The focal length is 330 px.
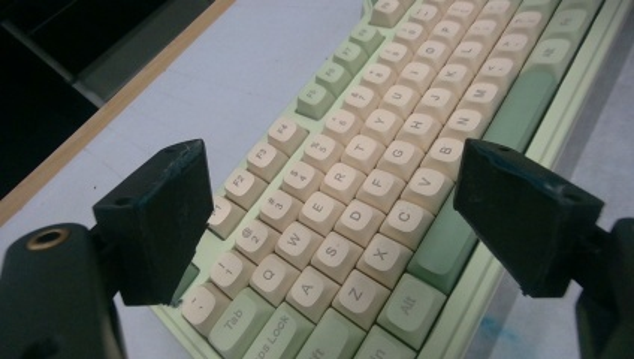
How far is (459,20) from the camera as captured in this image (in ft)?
0.63

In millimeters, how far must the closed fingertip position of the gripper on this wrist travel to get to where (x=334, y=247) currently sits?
47

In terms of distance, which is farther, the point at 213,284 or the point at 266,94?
the point at 266,94

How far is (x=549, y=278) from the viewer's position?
7.2cm

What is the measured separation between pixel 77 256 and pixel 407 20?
211 mm

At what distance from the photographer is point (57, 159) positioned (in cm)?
37.2

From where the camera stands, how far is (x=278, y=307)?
0.449ft

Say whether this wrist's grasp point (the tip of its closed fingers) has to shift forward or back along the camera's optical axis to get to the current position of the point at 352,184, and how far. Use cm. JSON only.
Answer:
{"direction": "forward", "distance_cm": 4.8}

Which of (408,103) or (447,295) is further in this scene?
(408,103)

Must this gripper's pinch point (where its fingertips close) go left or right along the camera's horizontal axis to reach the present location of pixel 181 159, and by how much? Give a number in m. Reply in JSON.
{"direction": "left", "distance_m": 0.042}

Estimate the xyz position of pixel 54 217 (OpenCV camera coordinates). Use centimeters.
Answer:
(-23.1, 3.3, 28.3)

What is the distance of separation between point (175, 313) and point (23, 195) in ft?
1.05

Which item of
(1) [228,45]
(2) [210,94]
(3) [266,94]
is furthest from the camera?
(1) [228,45]

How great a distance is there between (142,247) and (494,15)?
0.21 meters

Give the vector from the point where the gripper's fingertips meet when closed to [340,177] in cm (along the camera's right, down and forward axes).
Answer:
(0.6, 0.3, 5.2)

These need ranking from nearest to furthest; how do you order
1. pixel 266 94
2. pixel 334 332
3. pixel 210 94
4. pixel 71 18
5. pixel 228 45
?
pixel 334 332, pixel 266 94, pixel 210 94, pixel 228 45, pixel 71 18

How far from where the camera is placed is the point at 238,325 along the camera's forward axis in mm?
135

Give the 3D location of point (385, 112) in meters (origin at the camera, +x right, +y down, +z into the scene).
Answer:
(0.036, -0.035, 0.171)

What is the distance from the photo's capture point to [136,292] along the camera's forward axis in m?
0.07

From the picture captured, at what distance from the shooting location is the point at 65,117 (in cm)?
137.5

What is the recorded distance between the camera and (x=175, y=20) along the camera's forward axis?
1.56 metres

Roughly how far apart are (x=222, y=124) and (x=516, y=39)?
213 millimetres

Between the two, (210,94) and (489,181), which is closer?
(489,181)

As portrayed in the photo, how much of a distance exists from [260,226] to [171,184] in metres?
0.08

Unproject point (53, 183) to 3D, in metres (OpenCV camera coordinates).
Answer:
(-0.261, 0.003, 0.317)

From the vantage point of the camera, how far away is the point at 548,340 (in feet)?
0.40

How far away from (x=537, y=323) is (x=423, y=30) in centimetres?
16.3
